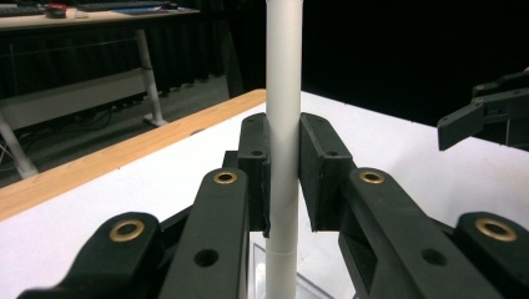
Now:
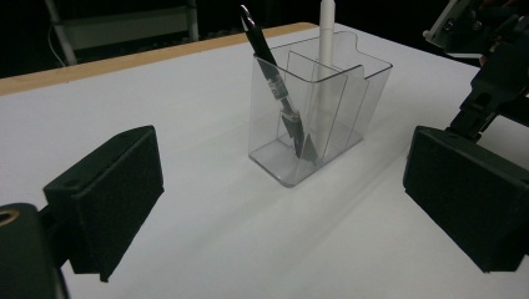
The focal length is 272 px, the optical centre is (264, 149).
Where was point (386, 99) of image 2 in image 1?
hidden
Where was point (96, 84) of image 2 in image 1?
out of view
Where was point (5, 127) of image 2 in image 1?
out of view
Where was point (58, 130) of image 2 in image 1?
out of view
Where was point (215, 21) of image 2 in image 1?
[176, 76]
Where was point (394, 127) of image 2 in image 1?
hidden
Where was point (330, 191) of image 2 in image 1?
out of view
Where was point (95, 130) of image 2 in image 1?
out of view
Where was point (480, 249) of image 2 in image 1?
on the gripper
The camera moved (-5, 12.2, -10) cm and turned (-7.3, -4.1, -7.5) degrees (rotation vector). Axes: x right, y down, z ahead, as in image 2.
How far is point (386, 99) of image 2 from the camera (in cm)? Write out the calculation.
Same point in image 1: hidden, so can't triangulate
Depth ≈ 38.8 cm
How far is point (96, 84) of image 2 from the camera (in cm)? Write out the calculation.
Same point in image 1: out of view, so can't triangulate
Depth ≈ 35.7 cm
